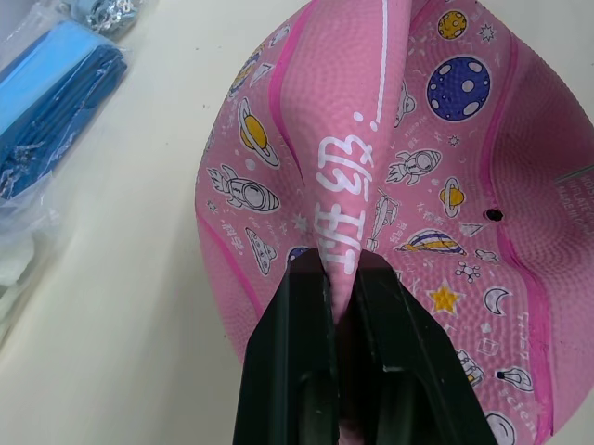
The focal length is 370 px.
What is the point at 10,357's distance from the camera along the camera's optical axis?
28.4 cm

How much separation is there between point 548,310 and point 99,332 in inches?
10.92

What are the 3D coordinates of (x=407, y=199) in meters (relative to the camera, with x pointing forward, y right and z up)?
(0.164, 0.049, 0.010)

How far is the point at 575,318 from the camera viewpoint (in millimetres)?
106

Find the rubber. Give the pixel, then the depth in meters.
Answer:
(348, 185), 0.072 meters

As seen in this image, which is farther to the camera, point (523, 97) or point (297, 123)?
point (523, 97)

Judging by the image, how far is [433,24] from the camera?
5.94 inches

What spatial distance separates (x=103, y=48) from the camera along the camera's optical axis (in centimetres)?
35.7

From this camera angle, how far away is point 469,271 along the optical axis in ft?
0.411

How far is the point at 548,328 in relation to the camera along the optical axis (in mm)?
105

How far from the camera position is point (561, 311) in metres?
0.107

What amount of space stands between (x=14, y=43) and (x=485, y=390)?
1.734ft

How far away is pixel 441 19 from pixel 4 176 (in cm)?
36.3

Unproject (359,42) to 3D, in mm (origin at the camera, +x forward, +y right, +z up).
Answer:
(83, 14, 41)

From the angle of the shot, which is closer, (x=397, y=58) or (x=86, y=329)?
(x=397, y=58)

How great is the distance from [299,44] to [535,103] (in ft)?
0.381

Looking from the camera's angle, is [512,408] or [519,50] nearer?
[512,408]

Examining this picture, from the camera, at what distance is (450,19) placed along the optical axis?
0.492ft
